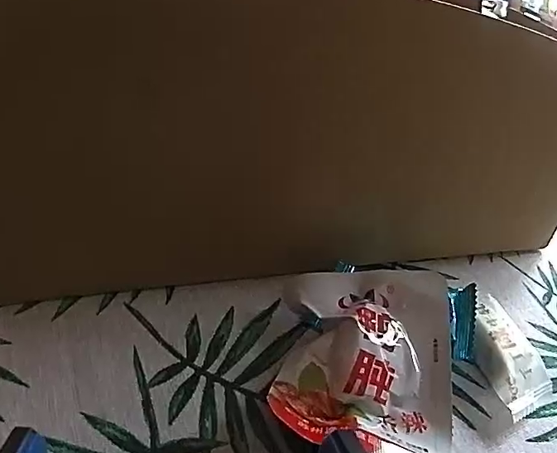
(1) Depth check: which is nearer the camera, point column 256, row 126 or point column 267, row 302?
Solution: point column 256, row 126
(2) Quick one: point column 78, row 398 or point column 137, row 267, which is farther out from the camera?
Solution: point column 137, row 267
(3) Work out how far the pouch at column 371, row 384 is from the camera's viewpoint. [mm]
Solution: 160
(4) Please estimate how far point column 78, row 398 lies from the pouch at column 371, row 384. [mm]
Solution: 96
(5) Kindly provide the distance between point column 132, row 407 and point column 525, row 206. [mm]
Solution: 216
(6) Please tell me the depth of point column 176, row 14 as seen from the camera. [mm]
Solution: 131
(7) Quick one: depth of point column 132, row 407? [mm]
Solution: 149
